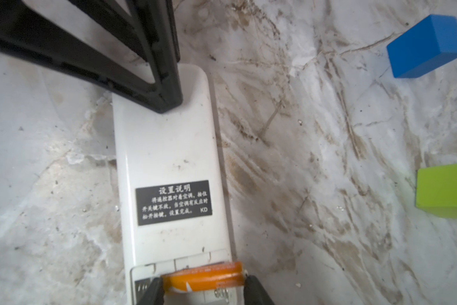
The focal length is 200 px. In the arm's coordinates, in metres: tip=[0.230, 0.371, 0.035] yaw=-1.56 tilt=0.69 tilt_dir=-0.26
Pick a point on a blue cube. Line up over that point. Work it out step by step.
Blue cube: pixel (430, 45)
Going straight down, the gripper lands at: (201, 287)
Gap right in the image ≈ 0.174 m
Gap up in the image ≈ 0.147 m
Image right, in the arm's axes = (cos(yaw), sin(yaw)) = (cos(-1.56), sin(-1.56)) = (0.011, -1.000)
Image up, in the arm's axes = (-sin(yaw), cos(yaw)) = (1.000, 0.011)
Move = gap right * image right + gap up * image up = 0.174 * (0.011, -1.000) + 0.147 * (1.000, 0.011) = (0.149, -0.172) m
New position = tip + move = (0.230, 0.371) + (0.149, -0.172) = (0.379, 0.199) m
Length of the move = sqrt(0.149^2 + (-0.172)^2) = 0.228 m
Lined up to begin with (within 0.02 m)? 0.228 >= 0.02, so no
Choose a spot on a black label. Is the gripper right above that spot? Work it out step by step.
Black label: pixel (166, 203)
Going straight down, the gripper lands at: (201, 287)
Gap right in the image ≈ -0.018 m
Gap up in the image ≈ 0.036 m
Image right, in the arm's axes = (cos(yaw), sin(yaw)) = (cos(-1.56), sin(-1.56)) = (0.011, -1.000)
Image up, in the arm's axes = (-sin(yaw), cos(yaw)) = (1.000, 0.011)
Move = gap right * image right + gap up * image up = -0.018 * (0.011, -1.000) + 0.036 * (1.000, 0.011) = (0.036, 0.018) m
New position = tip + move = (0.230, 0.371) + (0.036, 0.018) = (0.266, 0.389) m
Length of the move = sqrt(0.036^2 + 0.018^2) = 0.040 m
Lined up (within 0.02 m)? 0.040 >= 0.02, so no
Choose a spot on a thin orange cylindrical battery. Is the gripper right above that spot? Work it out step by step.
Thin orange cylindrical battery: pixel (223, 275)
Going straight down, the gripper lands at: (201, 287)
Gap right in the image ≈ 0.008 m
Gap up in the image ≈ 0.006 m
Image right, in the arm's axes = (cos(yaw), sin(yaw)) = (cos(-1.56), sin(-1.56)) = (0.011, -1.000)
Image up, in the arm's axes = (-sin(yaw), cos(yaw)) = (1.000, 0.011)
Move = gap right * image right + gap up * image up = 0.008 * (0.011, -1.000) + 0.006 * (1.000, 0.011) = (0.006, -0.008) m
New position = tip + move = (0.230, 0.371) + (0.006, -0.008) = (0.236, 0.363) m
Length of the move = sqrt(0.006^2 + (-0.008)^2) = 0.010 m
Lined up (within 0.02 m)? 0.010 < 0.02, so yes
